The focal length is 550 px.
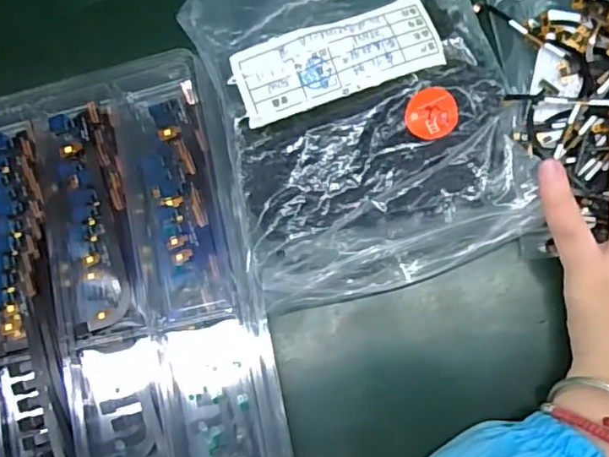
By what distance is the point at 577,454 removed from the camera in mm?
197

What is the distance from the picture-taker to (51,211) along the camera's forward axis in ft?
0.910

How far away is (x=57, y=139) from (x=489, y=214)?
0.717ft

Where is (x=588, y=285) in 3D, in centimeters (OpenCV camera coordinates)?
(11.9, 2.5, 23.1)

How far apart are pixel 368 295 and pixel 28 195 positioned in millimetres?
180

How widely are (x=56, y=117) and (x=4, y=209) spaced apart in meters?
0.054

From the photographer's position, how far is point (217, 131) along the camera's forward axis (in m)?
0.284

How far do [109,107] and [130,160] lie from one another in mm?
31

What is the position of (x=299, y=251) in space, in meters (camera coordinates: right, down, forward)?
(-0.003, 0.012, 0.272)

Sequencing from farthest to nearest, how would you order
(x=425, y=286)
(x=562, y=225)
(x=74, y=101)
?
(x=74, y=101)
(x=425, y=286)
(x=562, y=225)

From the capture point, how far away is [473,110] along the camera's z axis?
27.3cm

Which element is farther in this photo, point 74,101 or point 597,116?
point 74,101

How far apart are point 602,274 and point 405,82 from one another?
123 mm

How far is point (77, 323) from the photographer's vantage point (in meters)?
0.264

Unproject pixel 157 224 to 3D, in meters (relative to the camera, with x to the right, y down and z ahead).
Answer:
(-0.074, -0.001, 0.280)

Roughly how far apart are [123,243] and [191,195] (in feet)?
0.137

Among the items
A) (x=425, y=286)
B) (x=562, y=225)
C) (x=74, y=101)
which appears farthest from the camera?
(x=74, y=101)

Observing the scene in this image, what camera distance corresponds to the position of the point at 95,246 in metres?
0.279

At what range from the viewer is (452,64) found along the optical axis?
10.86 inches

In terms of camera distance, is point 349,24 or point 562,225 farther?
point 349,24

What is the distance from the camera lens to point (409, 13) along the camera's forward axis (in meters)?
0.279

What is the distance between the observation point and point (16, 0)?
1.955ft

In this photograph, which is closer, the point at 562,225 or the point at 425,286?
the point at 562,225
